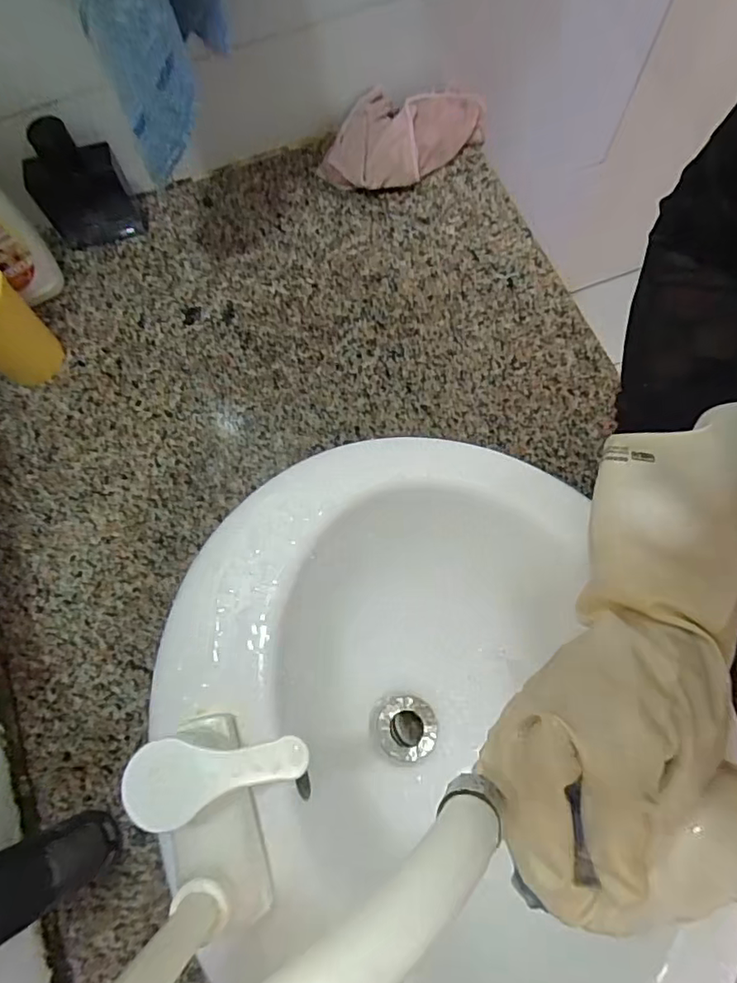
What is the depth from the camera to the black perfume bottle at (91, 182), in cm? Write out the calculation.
Opposite edges: (41, 117), (108, 244)
True span across the view ≈ 14.0 cm
Apparent span = √((108 - 41)² + (244 - 117)²) = 144 px
Focal length ≈ 560 px
Distance from the camera = focal length × true span / apparent span = 560 × 14.0 / 144 = 54.4 cm
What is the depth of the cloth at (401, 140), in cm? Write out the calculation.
Opposite edges: (332, 141), (483, 140)
True span across the view ≈ 16.2 cm
Apparent span = √((483 - 332)² + (141 - 140)²) = 151 px
Distance from the camera = focal length × true span / apparent span = 560 × 16.2 / 151 = 60.1 cm
